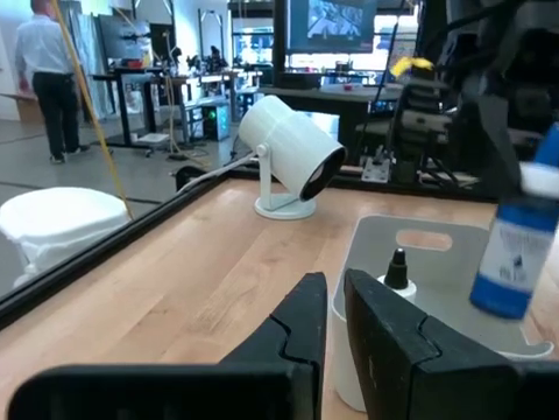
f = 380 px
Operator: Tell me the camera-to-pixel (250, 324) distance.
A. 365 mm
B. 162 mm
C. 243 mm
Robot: A.
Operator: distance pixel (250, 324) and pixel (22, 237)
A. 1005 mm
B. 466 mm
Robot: A.
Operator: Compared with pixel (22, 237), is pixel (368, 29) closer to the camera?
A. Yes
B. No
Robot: B.
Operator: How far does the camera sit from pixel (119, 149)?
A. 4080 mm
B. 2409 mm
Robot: A.
